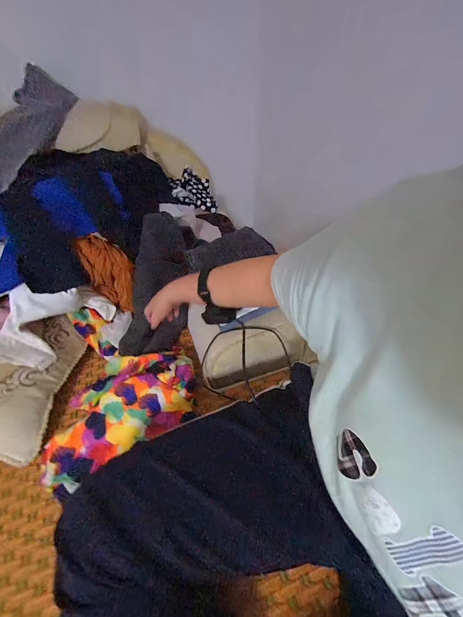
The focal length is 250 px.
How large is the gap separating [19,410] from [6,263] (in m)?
0.343

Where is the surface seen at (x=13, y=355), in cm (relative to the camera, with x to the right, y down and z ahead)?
(-50.8, 11.0, 57.4)

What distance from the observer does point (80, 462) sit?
1.744 ft

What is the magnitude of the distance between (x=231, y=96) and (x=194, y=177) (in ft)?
1.221

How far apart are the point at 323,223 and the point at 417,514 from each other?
70.09 inches

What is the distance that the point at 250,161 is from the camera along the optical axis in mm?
1480

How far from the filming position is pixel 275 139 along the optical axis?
50.81 inches

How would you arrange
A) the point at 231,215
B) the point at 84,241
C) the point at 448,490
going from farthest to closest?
the point at 231,215 → the point at 84,241 → the point at 448,490

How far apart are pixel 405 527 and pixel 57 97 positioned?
1.592 metres

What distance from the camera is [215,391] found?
2.027 feet

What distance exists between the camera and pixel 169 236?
80.3cm

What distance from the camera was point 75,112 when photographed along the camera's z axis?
3.550 ft

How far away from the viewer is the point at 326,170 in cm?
136.8

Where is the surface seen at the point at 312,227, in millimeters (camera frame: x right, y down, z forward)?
(578, -574, 1752)

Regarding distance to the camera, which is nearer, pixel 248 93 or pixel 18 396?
pixel 18 396

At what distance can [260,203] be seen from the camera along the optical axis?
1797mm

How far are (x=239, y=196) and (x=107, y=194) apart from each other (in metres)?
1.106

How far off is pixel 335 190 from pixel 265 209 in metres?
0.509

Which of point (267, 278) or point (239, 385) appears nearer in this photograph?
point (267, 278)

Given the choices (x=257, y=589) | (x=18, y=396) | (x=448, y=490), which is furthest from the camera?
(x=18, y=396)

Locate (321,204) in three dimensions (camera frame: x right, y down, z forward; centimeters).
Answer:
(58.4, -67.5, 159.8)

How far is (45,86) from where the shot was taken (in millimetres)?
1004

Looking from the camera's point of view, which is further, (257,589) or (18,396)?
(18,396)
